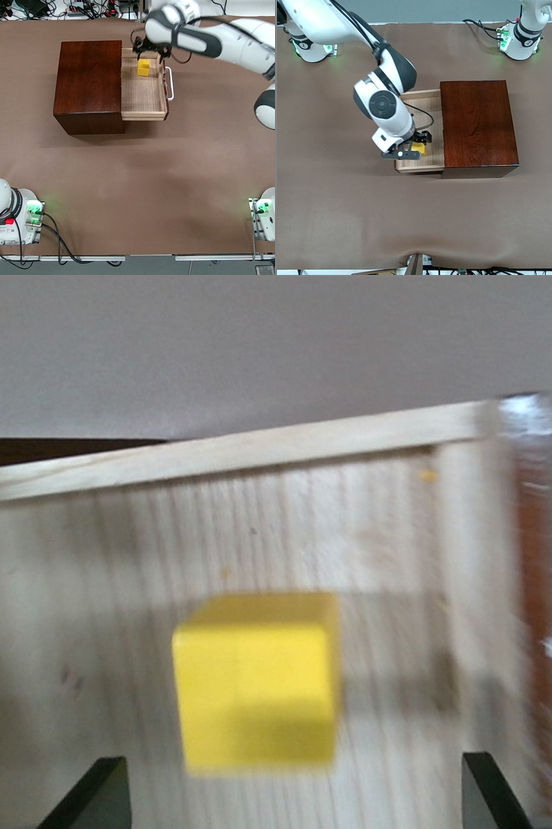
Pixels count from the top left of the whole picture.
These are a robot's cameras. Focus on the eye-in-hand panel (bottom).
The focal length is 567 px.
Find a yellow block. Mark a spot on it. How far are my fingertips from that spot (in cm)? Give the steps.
Where the fingertips would meet: at (297, 765), depth ≈ 16.4 cm
Yellow block: at (259, 680), depth ≈ 16.9 cm
Ahead = object depth - fingertip depth = 16.9 - 16.4 = 0.5 cm
Right of the fingertips ≈ -1.1 cm
Down from the fingertips ≈ -2.3 cm
Total distance = sqrt(ahead^2 + right^2 + down^2) = sqrt(0.5^2 + (-1.1)^2 + (-2.3)^2) = 2.6 cm
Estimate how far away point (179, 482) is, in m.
0.211
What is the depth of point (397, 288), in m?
0.297
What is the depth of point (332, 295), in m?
0.303
